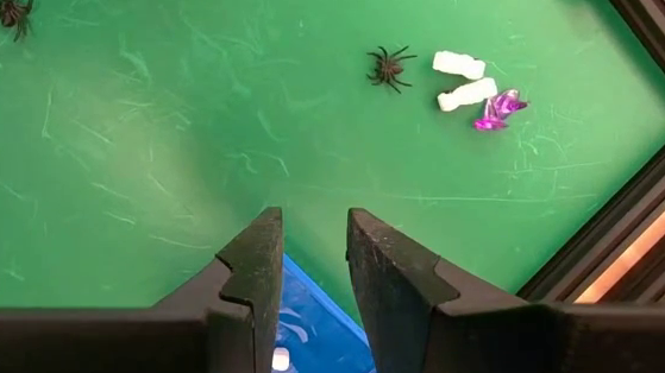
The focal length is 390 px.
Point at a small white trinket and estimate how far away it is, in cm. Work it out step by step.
Pixel: (470, 94)
Edges: (439, 104), (496, 85)
Span in the image = sqrt((496 - 439)^2 + (104 - 85)^2) = 60 px
Physical span ≈ 4.0 cm
Depth = focal length * physical span / span in the image = 390 * 4.0 / 60 = 26.0 cm
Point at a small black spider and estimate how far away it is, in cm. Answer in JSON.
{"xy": [10, 11], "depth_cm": 22.4}
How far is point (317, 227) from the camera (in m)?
0.257
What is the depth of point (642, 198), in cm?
26.5
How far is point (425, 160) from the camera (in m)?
0.260
